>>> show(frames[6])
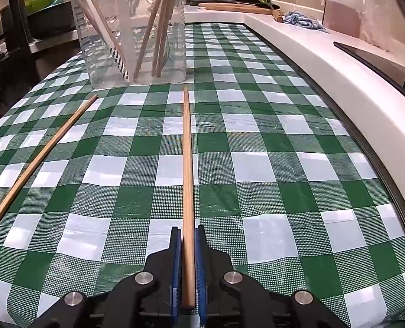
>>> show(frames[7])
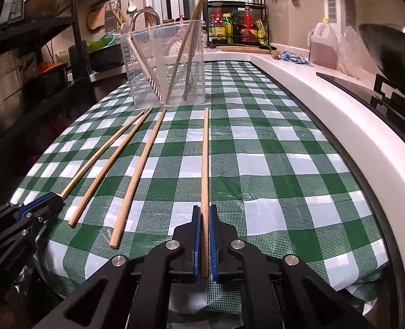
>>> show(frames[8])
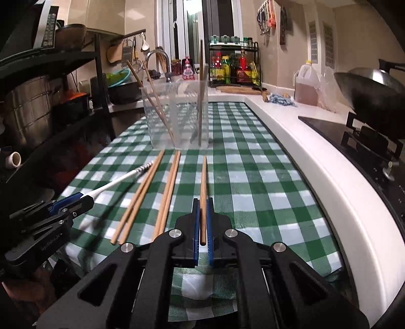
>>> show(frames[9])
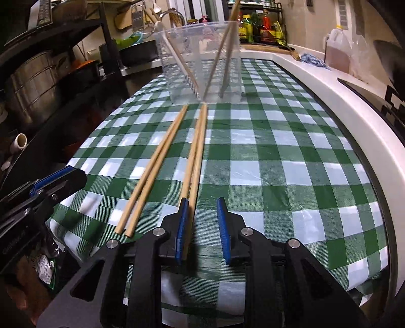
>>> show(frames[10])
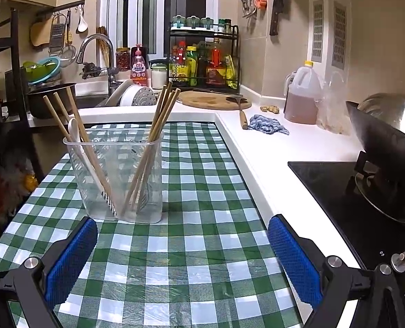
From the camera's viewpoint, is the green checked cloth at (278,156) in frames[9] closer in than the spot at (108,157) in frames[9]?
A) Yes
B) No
A
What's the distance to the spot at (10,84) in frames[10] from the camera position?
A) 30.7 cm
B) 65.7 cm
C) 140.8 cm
B
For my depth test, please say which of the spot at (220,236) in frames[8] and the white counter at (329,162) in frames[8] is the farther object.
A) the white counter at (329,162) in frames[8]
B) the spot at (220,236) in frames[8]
A
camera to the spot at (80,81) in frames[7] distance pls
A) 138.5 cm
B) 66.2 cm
B
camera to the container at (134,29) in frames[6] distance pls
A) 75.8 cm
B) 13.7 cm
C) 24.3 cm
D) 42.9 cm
C
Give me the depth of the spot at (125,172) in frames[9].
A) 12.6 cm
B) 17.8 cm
B
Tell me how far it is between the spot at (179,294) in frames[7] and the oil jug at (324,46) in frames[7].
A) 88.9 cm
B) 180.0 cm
A
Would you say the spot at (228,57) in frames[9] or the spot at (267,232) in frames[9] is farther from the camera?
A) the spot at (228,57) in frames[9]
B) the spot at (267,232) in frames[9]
A
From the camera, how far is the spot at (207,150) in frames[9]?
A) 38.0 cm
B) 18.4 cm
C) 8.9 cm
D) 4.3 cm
B
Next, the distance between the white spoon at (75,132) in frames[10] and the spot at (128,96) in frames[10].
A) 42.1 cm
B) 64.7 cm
B
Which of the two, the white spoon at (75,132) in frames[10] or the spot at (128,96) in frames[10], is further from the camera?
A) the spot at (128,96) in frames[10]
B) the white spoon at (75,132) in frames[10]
A
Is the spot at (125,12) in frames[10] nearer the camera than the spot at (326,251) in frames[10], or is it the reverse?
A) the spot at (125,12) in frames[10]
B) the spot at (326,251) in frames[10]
B
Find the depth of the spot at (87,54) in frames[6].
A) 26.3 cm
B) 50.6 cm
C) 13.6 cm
A
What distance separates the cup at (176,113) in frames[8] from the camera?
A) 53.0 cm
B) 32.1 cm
B
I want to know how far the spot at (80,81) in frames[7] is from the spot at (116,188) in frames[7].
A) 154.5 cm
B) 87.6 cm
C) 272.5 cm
B
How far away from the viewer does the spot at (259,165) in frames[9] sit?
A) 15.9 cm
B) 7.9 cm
A
